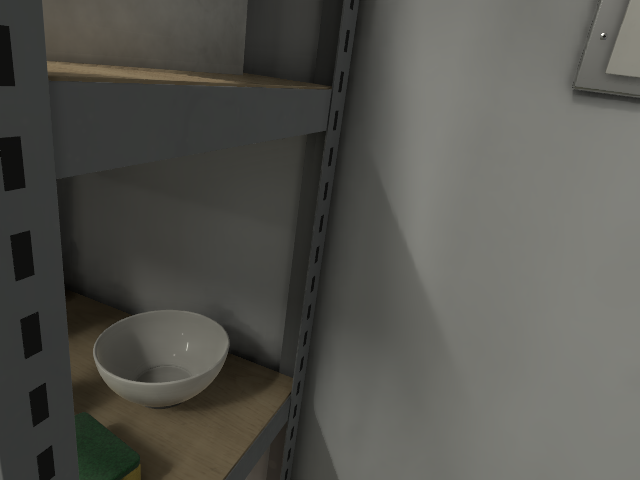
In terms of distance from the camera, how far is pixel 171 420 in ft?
1.675

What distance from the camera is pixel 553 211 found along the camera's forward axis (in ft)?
1.426

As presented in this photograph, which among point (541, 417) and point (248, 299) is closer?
point (541, 417)

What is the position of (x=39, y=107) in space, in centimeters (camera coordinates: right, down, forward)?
(-10.8, -5.1, 17.5)

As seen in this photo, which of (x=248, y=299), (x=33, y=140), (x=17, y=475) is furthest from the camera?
(x=248, y=299)

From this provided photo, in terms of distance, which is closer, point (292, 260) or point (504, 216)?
point (504, 216)

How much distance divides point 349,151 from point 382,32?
0.402ft

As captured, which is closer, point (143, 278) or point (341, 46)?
point (341, 46)

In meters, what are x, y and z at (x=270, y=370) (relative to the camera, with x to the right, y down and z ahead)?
(-0.067, 0.178, 0.616)

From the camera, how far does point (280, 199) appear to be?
0.548 metres

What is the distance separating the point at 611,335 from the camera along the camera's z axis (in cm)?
44.5

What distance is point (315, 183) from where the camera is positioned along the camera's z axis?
1.699 ft

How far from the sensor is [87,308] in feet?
2.289

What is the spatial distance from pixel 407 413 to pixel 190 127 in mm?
450

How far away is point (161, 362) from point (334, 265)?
0.846ft

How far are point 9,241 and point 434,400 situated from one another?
487 mm

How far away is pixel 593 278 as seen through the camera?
1.435 feet

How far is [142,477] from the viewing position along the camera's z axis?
1.440ft

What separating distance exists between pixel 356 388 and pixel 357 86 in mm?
368

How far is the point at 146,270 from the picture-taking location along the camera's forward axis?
67.1 cm

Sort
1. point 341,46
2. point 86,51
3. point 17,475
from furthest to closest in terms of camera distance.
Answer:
point 341,46
point 86,51
point 17,475

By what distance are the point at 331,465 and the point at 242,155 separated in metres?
0.443

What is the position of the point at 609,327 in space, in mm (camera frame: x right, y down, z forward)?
(284, 86, 444)
